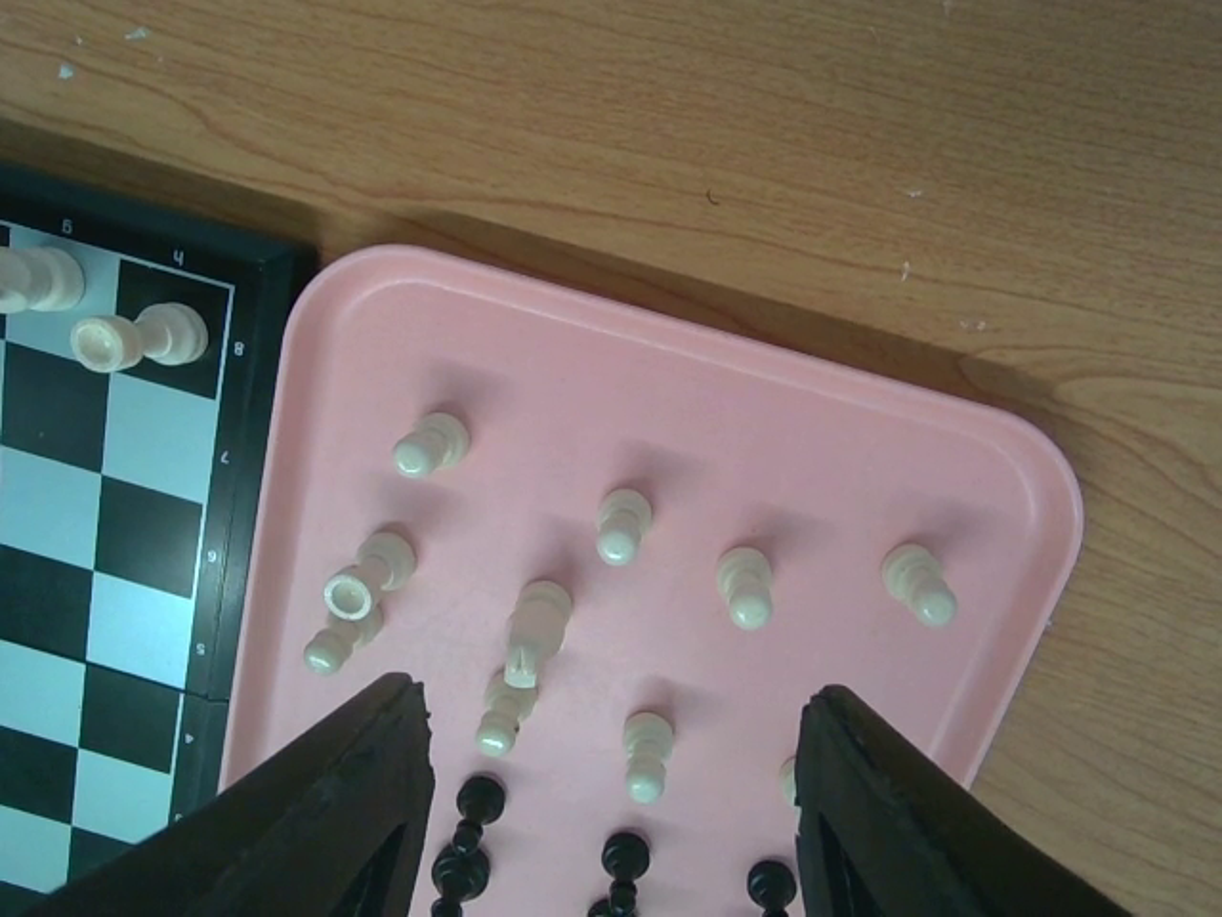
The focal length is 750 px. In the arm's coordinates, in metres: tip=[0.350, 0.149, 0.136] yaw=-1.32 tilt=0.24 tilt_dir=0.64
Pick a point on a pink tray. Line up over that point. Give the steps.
Pink tray: at (808, 459)
Going straight down, the gripper lands at: (663, 480)
Error right in the picture ≈ 0.040 m
Error up in the picture ≈ 0.006 m
Picture right, in the arm's axes = (cos(yaw), sin(yaw)) = (cos(-1.32), sin(-1.32)) = (0.248, -0.969)
Picture up, in the arm's axes = (-sin(yaw), cos(yaw)) = (0.969, 0.248)
Move = error right * picture right + error up * picture up = 0.040 * (0.248, -0.969) + 0.006 * (0.969, 0.248) = (0.016, -0.037) m
New position = tip + move = (0.350, 0.149) + (0.016, -0.037) = (0.366, 0.112) m
Distance to move = sqrt(0.016^2 + (-0.037)^2) = 0.040 m
Lined up before moving (within 0.02 m)? 0.040 >= 0.02, so no
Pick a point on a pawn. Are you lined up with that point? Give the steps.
Pawn: at (167, 333)
Going straight down, the gripper lands at: (663, 480)
Error right in the picture ≈ -0.127 m
Error up in the picture ≈ 0.043 m
Picture right, in the arm's axes = (cos(yaw), sin(yaw)) = (cos(-1.32), sin(-1.32)) = (0.248, -0.969)
Picture up, in the arm's axes = (-sin(yaw), cos(yaw)) = (0.969, 0.248)
Move = error right * picture right + error up * picture up = -0.127 * (0.248, -0.969) + 0.043 * (0.969, 0.248) = (0.010, 0.134) m
New position = tip + move = (0.350, 0.149) + (0.010, 0.134) = (0.360, 0.283) m
Distance to move = sqrt(0.010^2 + 0.134^2) = 0.134 m
Lined up (within 0.02 m)? 0.134 >= 0.02, so no
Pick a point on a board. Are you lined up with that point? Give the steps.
Board: at (134, 467)
Going straight down, the gripper lands at: (663, 480)
Error right in the picture ≈ -0.153 m
Error up in the picture ≈ 0.003 m
Picture right, in the arm's axes = (cos(yaw), sin(yaw)) = (cos(-1.32), sin(-1.32)) = (0.248, -0.969)
Picture up, in the arm's axes = (-sin(yaw), cos(yaw)) = (0.969, 0.248)
Move = error right * picture right + error up * picture up = -0.153 * (0.248, -0.969) + 0.003 * (0.969, 0.248) = (-0.035, 0.149) m
New position = tip + move = (0.350, 0.149) + (-0.035, 0.149) = (0.315, 0.298) m
Distance to move = sqrt((-0.035)^2 + 0.149^2) = 0.153 m
Lined up (within 0.02 m)? 0.153 >= 0.02, so no
